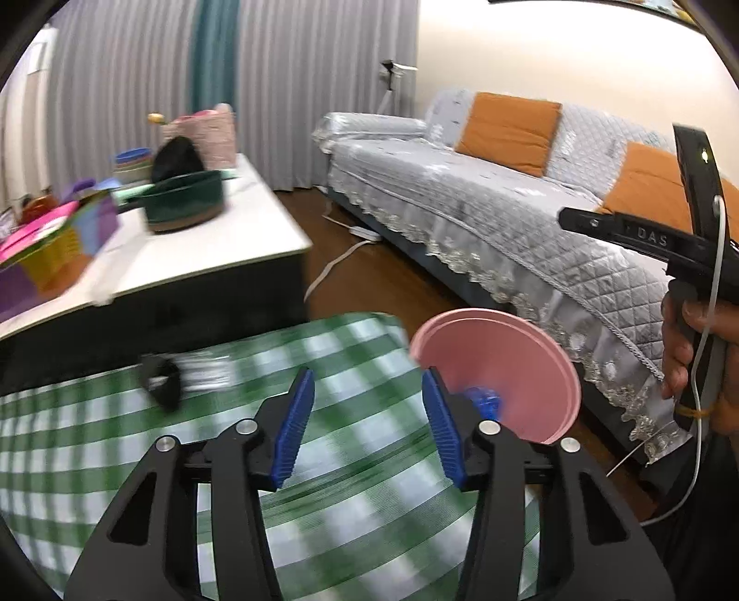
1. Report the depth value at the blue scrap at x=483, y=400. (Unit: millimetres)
475 millimetres.
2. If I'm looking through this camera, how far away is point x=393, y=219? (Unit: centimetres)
106.5 centimetres.
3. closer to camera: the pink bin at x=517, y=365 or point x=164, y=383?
Point x=164, y=383.
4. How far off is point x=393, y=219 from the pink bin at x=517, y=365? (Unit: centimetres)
77.7 centimetres.
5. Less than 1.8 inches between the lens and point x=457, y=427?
No.
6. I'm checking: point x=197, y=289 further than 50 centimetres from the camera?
No.
